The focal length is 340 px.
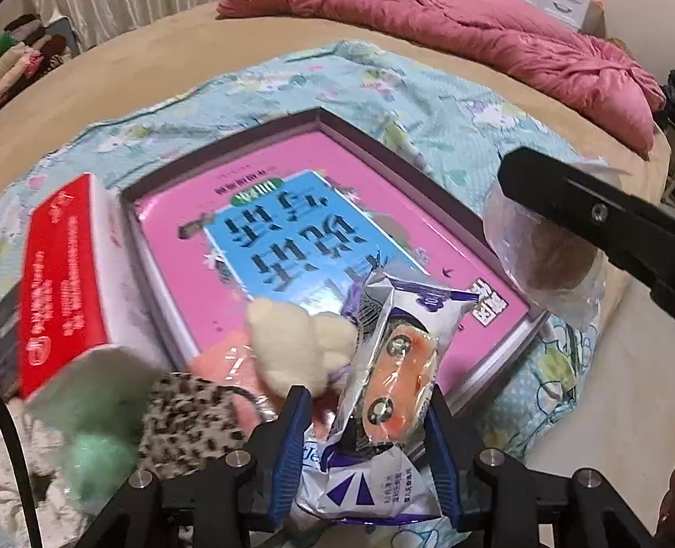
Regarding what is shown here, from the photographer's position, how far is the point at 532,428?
7.26 inches

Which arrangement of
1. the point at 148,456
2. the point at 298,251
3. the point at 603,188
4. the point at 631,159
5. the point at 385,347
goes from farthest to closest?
the point at 631,159
the point at 298,251
the point at 148,456
the point at 385,347
the point at 603,188

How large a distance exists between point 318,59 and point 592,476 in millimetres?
647

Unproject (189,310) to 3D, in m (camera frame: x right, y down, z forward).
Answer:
(-0.105, 0.024, 0.219)

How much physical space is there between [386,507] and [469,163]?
0.329 meters

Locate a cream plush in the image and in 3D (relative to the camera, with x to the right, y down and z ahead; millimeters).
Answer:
[297,340], at (-19, 32, 160)

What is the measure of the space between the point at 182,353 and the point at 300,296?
0.287 ft

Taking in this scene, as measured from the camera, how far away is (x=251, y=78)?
46.3 centimetres

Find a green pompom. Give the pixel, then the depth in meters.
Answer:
(98,463), 0.115 meters

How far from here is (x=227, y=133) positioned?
14.37 inches

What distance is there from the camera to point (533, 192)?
87mm

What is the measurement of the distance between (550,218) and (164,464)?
0.597 feet

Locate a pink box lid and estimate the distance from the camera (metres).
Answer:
(282,233), 0.260 metres

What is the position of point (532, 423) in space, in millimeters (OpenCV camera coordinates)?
(133, 101, 185)

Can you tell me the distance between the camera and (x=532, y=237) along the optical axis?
9.6 cm

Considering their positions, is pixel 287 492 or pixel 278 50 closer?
pixel 287 492

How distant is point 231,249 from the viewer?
0.250m

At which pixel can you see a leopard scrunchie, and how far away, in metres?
[190,417], 0.134 metres

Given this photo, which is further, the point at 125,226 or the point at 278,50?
the point at 278,50

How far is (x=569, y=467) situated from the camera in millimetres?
534

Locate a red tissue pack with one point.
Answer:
(70, 276)

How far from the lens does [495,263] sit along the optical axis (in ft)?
0.791
